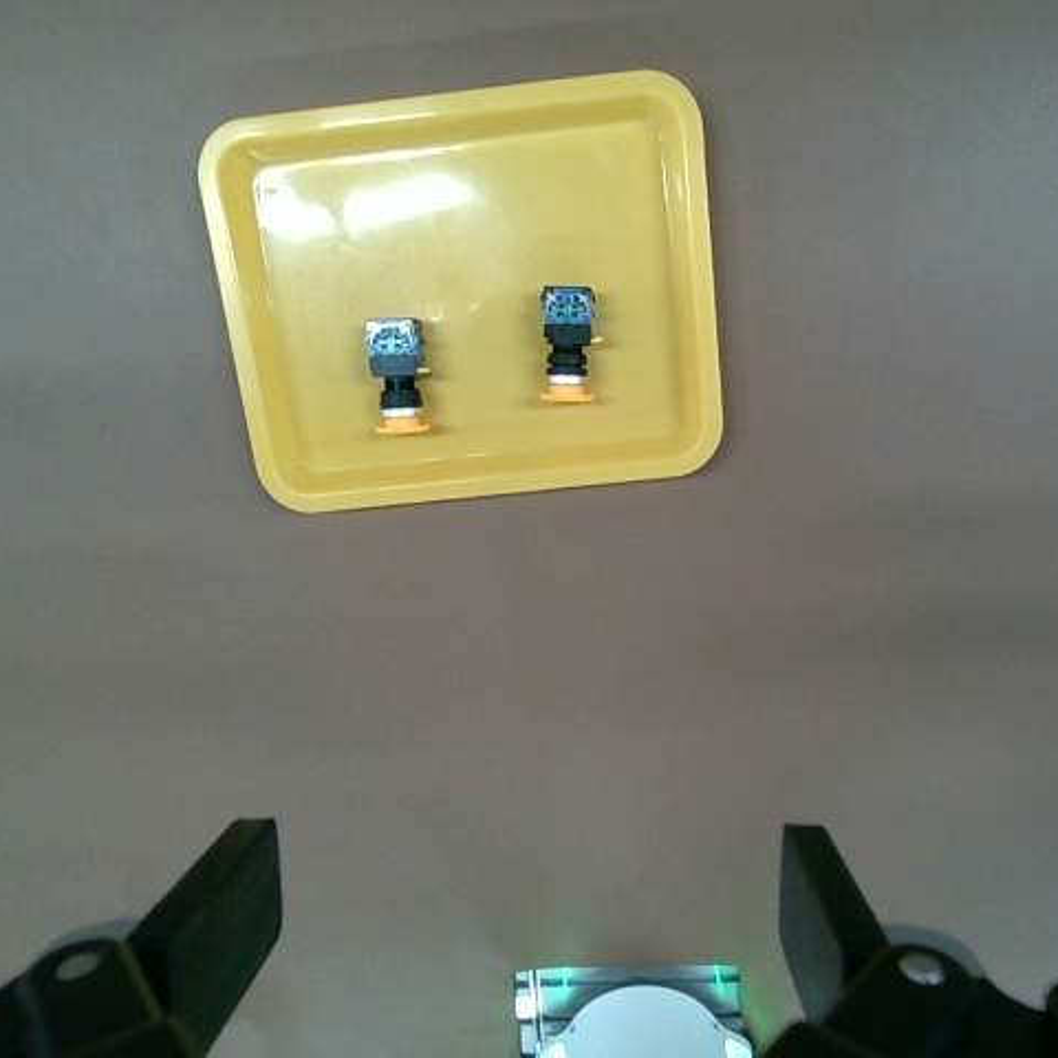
the tray @ x=437, y=208 measured width = 333 mm.
